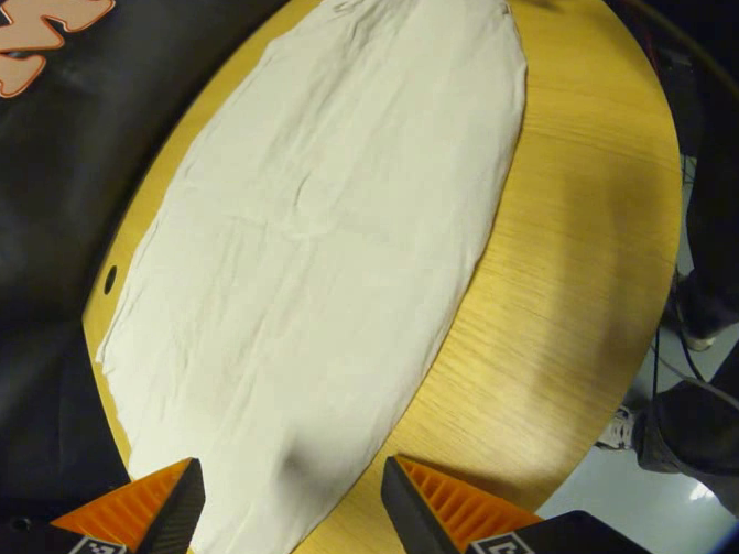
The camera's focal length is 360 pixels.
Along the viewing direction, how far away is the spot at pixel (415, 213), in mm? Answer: 161 millimetres
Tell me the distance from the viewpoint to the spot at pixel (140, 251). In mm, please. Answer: 386 millimetres
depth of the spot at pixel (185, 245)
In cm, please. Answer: 30.6 centimetres
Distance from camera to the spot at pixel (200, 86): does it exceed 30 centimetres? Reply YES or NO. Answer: YES
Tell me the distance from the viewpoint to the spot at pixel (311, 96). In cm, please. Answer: 23.1 centimetres
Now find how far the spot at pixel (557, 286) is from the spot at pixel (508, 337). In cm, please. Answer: 2.9 centimetres
